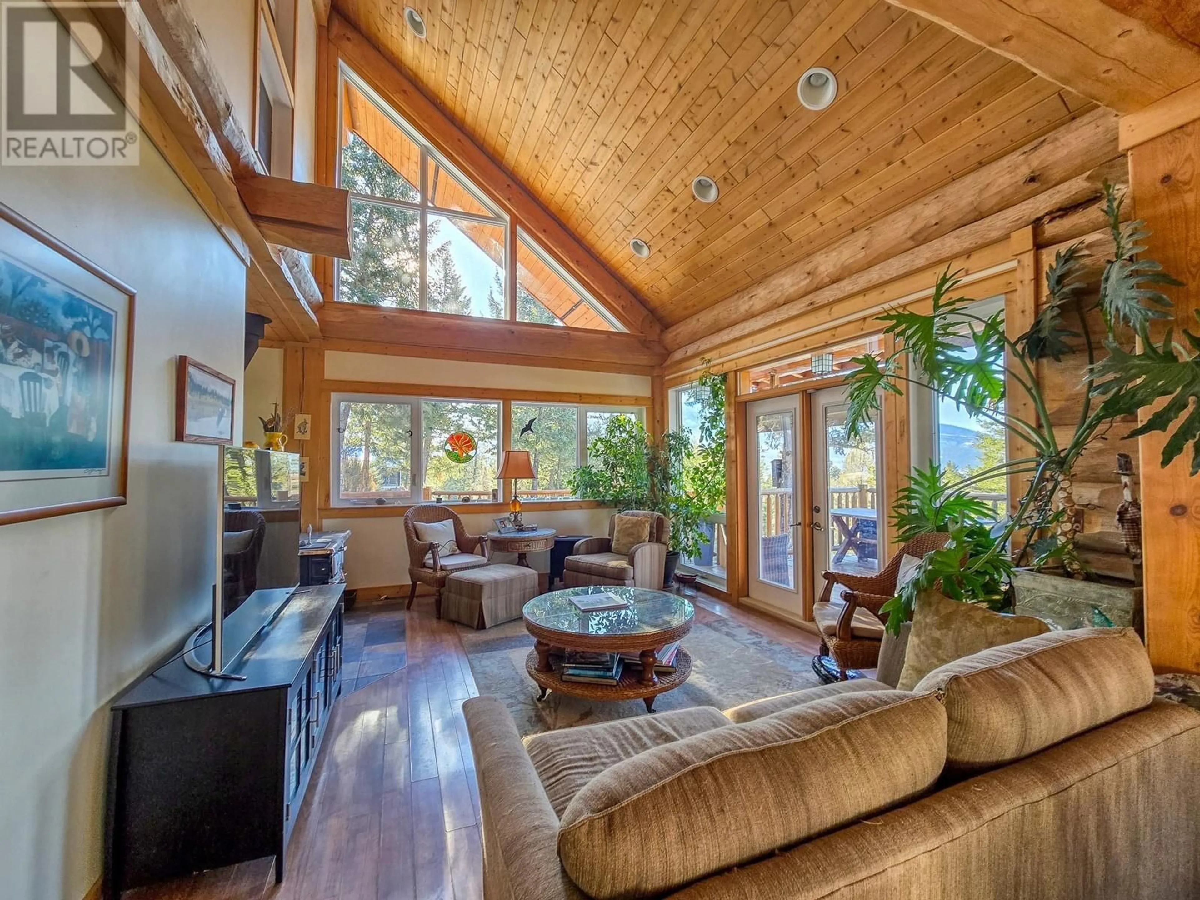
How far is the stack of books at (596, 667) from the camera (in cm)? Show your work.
Opposite edges: (561, 666), (622, 669)
True size ≈ 31.6 cm
Size in the image = √((622 - 561)² + (669 - 666)²) = 61 px
Focal length ≈ 490 px
Distance from the camera = focal length · true size / size in the image = 490 · 31.6 / 61 = 253.8 cm
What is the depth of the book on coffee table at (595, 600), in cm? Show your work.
Opposite edges: (573, 604), (625, 599)
True size ≈ 31.0 cm
Size in the image = √((625 - 573)² + (604 - 599)²) = 52 px
Distance from the camera = focal length · true size / size in the image = 490 · 31.0 / 52 = 292.1 cm
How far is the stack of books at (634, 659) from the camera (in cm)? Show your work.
Opposite edges: (622, 658), (680, 645)
True size ≈ 32.4 cm
Size in the image = √((680 - 622)² + (658 - 645)²) = 59 px
Distance from the camera = focal length · true size / size in the image = 490 · 32.4 / 59 = 269.1 cm
